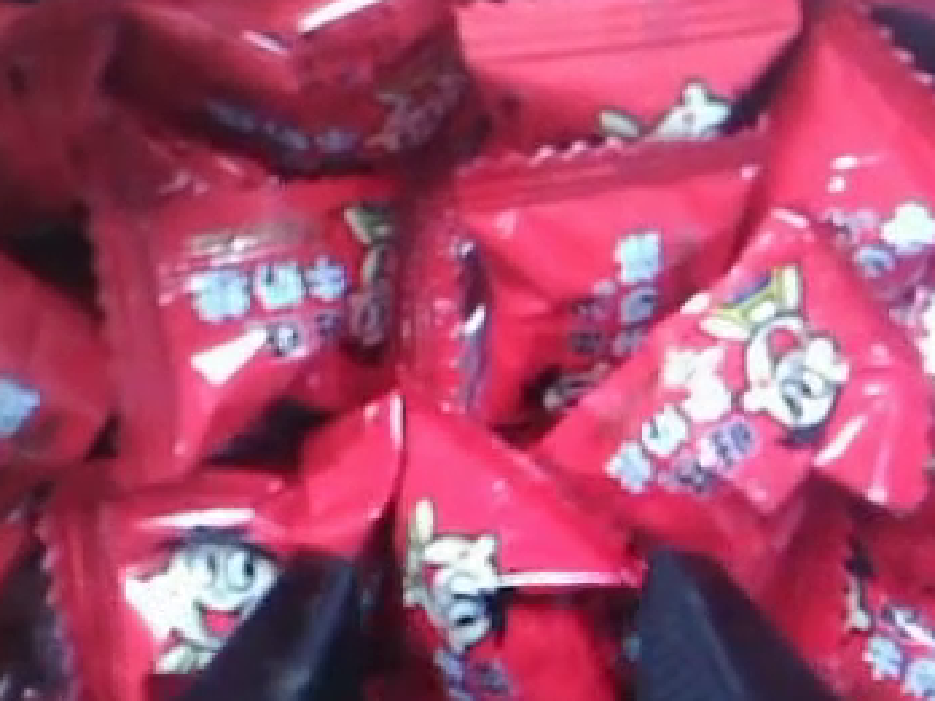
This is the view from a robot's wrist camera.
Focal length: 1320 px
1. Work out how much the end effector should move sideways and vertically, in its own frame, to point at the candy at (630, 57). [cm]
right 1.1 centimeters, up 5.2 centimeters
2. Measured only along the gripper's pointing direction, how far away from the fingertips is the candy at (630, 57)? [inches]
~0.4 inches
